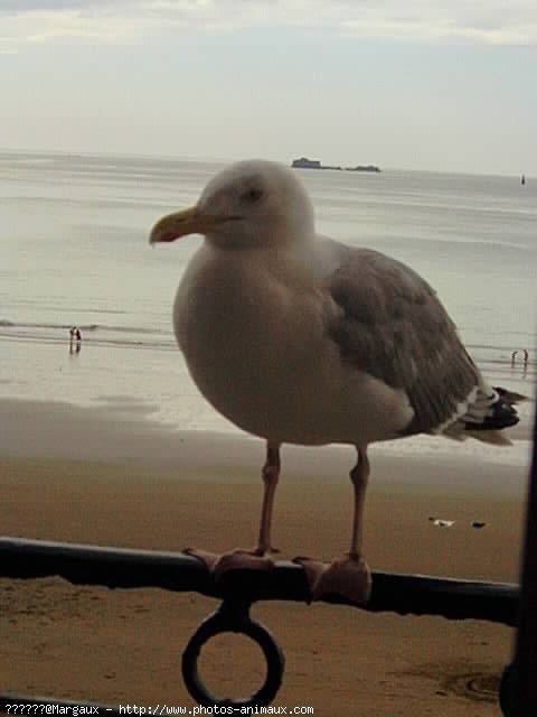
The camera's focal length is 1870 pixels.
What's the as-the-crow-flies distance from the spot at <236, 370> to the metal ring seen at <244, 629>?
Roughly 0.23 metres.

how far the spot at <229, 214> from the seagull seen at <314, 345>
Roughly 0.13 metres.

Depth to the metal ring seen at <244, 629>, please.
Roughly 1.61 metres.

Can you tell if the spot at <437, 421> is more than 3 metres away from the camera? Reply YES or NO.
NO.

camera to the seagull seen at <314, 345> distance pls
Roughly 1.56 metres.

